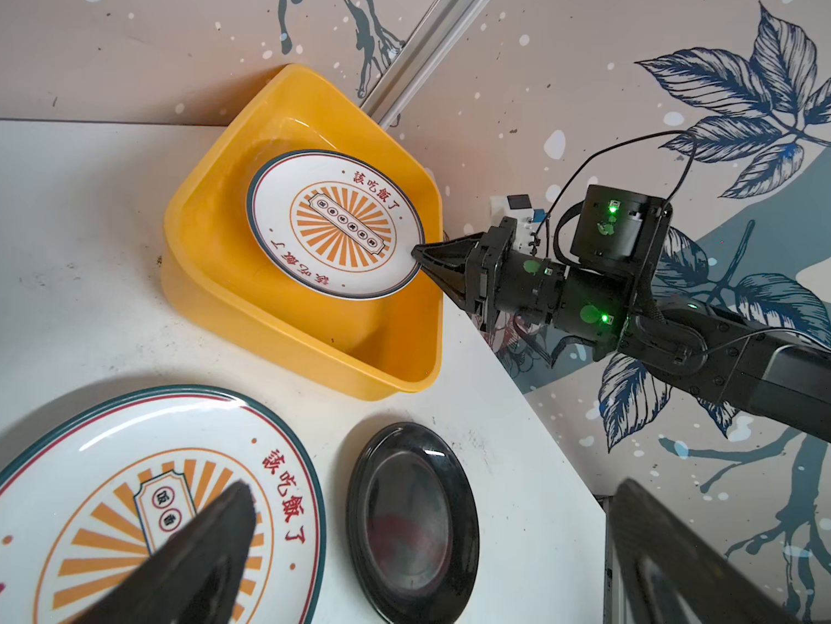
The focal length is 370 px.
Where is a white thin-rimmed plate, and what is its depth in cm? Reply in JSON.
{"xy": [336, 226], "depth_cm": 38.6}
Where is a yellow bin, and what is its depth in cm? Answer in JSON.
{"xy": [365, 347], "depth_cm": 39.4}
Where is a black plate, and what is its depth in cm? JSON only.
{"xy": [409, 510], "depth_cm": 33.0}
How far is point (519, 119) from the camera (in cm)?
52.0
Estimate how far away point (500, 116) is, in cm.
53.1
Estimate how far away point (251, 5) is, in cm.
34.6
